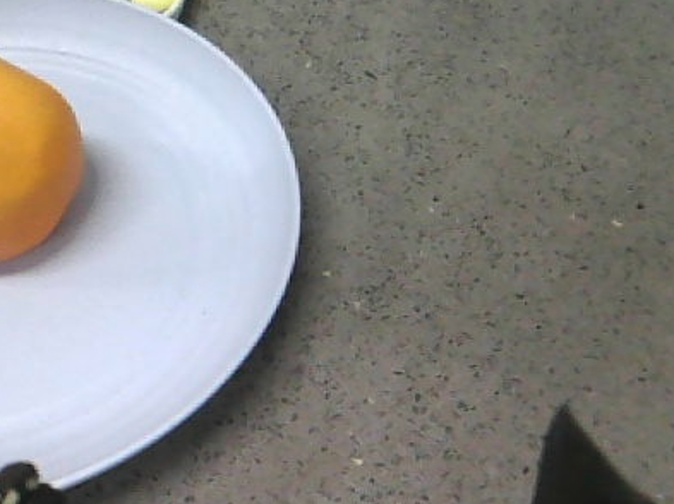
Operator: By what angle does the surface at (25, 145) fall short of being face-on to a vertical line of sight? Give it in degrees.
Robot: 42 degrees
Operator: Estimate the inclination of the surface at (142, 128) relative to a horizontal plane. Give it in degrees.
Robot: 14 degrees
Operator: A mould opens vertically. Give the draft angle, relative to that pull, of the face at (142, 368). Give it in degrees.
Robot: 71 degrees
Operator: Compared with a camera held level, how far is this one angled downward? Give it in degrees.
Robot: 53 degrees
